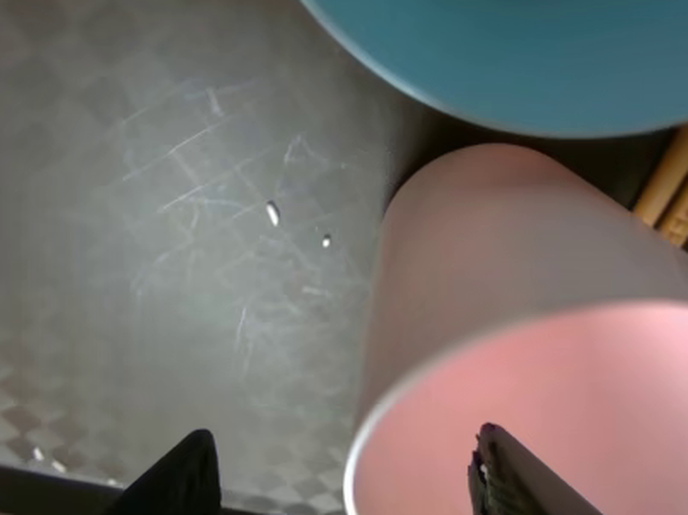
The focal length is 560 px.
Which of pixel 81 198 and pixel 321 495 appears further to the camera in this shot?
pixel 321 495

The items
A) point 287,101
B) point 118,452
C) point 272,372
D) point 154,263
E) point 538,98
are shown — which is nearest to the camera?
point 538,98

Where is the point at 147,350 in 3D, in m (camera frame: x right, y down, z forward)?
(-0.067, 0.032, 0.188)

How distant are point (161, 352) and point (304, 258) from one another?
0.210ft

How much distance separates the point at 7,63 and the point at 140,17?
38 millimetres

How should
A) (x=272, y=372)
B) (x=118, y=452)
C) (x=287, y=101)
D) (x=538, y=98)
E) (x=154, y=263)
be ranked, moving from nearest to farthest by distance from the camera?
(x=538, y=98) < (x=287, y=101) < (x=154, y=263) < (x=272, y=372) < (x=118, y=452)

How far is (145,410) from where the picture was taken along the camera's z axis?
20.4 cm

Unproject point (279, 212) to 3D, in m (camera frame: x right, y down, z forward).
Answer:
(-0.019, -0.013, 0.159)

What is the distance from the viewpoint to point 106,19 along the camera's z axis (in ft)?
0.436

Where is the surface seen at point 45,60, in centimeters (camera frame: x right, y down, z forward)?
(-7.5, -4.9, 13.8)

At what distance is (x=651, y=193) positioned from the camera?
15.0cm

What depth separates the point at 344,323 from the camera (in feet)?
0.590

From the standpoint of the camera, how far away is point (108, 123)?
14.6 centimetres

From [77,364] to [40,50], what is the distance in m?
0.107

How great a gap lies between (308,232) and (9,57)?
0.089 m

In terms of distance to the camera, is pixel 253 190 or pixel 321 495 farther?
pixel 321 495

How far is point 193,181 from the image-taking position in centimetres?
15.5

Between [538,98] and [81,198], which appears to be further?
[81,198]

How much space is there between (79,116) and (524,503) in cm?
13.8

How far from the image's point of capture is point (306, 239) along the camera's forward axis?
0.538 feet

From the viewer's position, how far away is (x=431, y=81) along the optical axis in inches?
3.76

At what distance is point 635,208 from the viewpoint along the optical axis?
15.4cm
